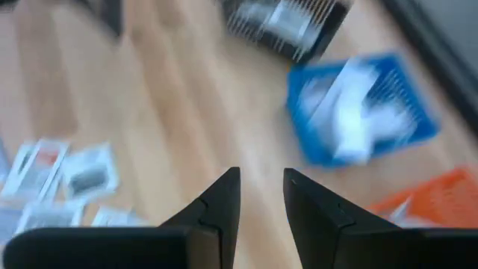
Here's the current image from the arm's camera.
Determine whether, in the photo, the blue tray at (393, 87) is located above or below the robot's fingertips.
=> In the photo, the blue tray at (393, 87) is above the robot's fingertips.
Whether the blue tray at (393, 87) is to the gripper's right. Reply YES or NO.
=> YES.
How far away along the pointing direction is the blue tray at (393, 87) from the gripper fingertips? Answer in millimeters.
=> About 208 millimeters along the axis.
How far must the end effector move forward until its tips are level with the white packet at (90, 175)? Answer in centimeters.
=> 13.2 centimeters more.
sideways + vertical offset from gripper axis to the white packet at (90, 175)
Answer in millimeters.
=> It's 172 millimeters to the left and 77 millimeters down in the gripper's frame.
